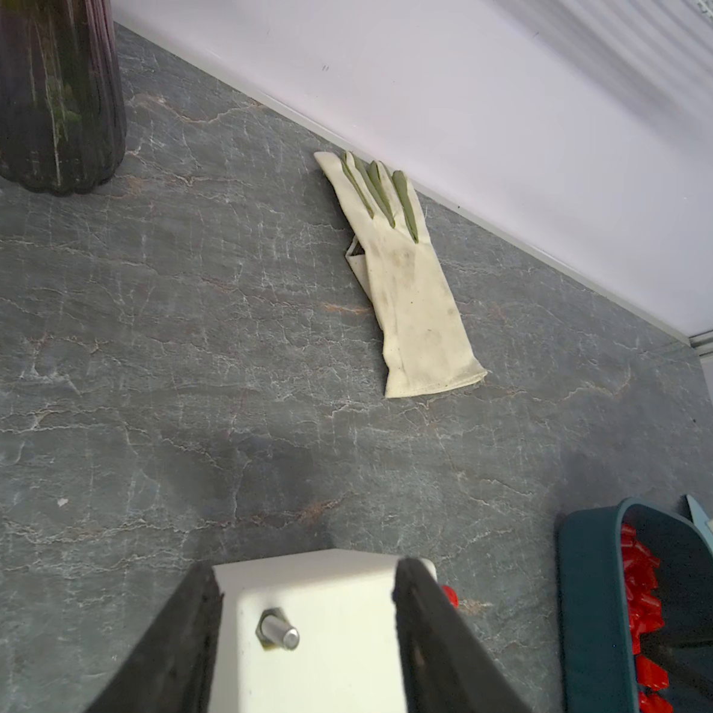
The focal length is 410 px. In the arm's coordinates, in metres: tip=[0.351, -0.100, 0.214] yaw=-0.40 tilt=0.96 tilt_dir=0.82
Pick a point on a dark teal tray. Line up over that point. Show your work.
Dark teal tray: pixel (601, 689)
Going straight down, the gripper lands at: (163, 560)
Error right in the image ≈ 0.339 m
Error up in the image ≈ -0.091 m
Image right, in the arm's axes = (cos(yaw), sin(yaw)) = (cos(-0.40), sin(-0.40)) = (0.921, -0.389)
Image up, in the arm's axes = (-sin(yaw), cos(yaw)) = (0.389, 0.921)
Move = error right × image right + error up × image up = 0.339 × (0.921, -0.389) + (-0.091) × (0.389, 0.921) = (0.277, -0.216) m
Target = tip + move = (0.351, -0.100) + (0.277, -0.216) = (0.628, -0.316) m
Distance to move = √(0.277² + (-0.216)²) = 0.351 m
Lined up before the move (within 0.02 m)? 0.351 ≥ 0.02, so no
